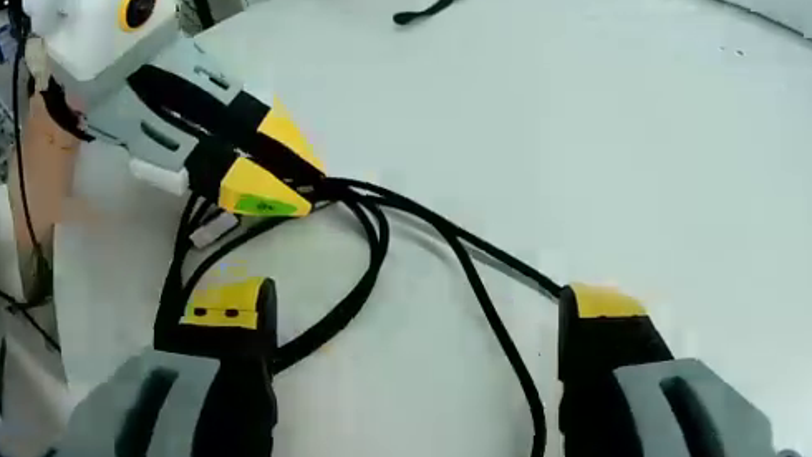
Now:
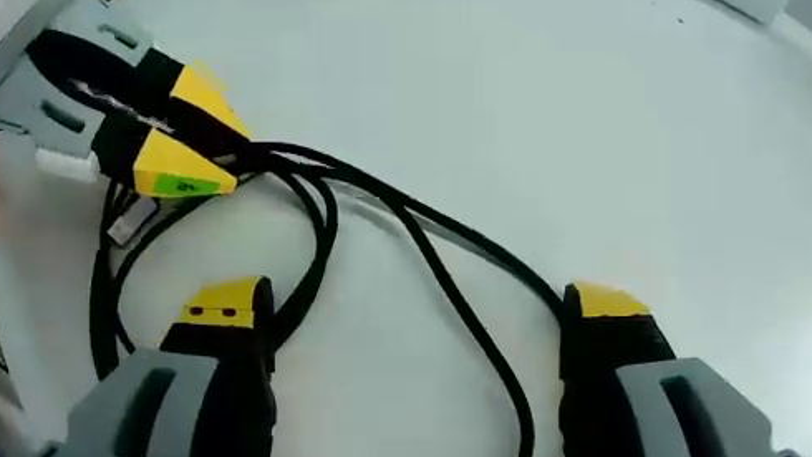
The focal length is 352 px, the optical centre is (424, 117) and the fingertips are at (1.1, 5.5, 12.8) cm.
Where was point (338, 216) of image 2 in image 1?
[392, 239]
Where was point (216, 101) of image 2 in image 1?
[297, 139]
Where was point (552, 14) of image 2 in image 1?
[612, 53]
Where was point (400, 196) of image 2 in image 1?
[453, 227]
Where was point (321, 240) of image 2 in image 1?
[374, 260]
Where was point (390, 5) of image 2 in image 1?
[459, 50]
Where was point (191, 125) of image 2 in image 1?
[274, 156]
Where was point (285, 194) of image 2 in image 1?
[351, 221]
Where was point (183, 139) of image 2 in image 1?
[267, 167]
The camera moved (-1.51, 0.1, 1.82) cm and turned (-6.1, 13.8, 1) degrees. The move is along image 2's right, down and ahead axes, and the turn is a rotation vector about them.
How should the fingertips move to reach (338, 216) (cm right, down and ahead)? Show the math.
Same point in image 1: (392, 239)
Lens distortion: too large to triangulate
Depth by eye ≈ 14.1 cm
Right of the camera ≈ -3.6 cm
Down from the camera ≈ 4.1 cm
From the fingertips = (right, down, depth) − fingertips = (-3.6, 4.1, 14.1) − (1.1, 5.5, 12.8) = (-4.7, -1.4, 1.3) cm
Between the fingers? maybe
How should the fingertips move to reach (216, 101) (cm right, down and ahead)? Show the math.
Same point in image 1: (297, 139)
Lens distortion: too large to triangulate
Depth by eye ≈ 14.5 cm
Right of the camera ≈ -9.8 cm
Down from the camera ≈ -0.8 cm
From the fingertips = (right, down, depth) − fingertips = (-9.8, -0.8, 14.5) − (1.1, 5.5, 12.8) = (-10.9, -6.3, 1.7) cm
Between the fingers? no
